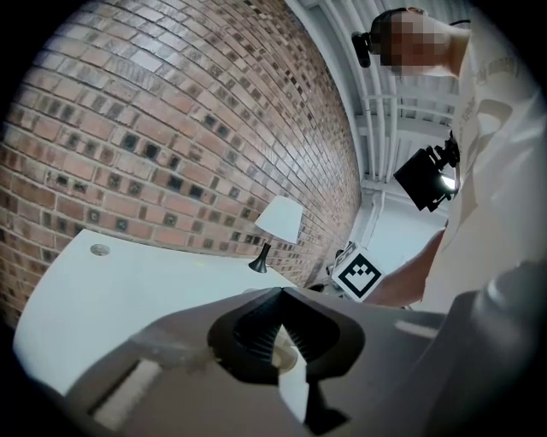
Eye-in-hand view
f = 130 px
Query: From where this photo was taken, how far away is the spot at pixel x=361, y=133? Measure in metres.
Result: 1.453 m
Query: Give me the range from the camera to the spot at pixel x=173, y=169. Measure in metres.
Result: 0.332 m
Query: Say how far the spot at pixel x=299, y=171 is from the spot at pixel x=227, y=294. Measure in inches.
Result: 29.2 in
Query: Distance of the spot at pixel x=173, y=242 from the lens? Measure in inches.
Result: 15.5 in
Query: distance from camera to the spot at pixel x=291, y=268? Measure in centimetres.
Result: 111.0 cm
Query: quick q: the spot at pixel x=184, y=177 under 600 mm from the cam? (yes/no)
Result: Yes
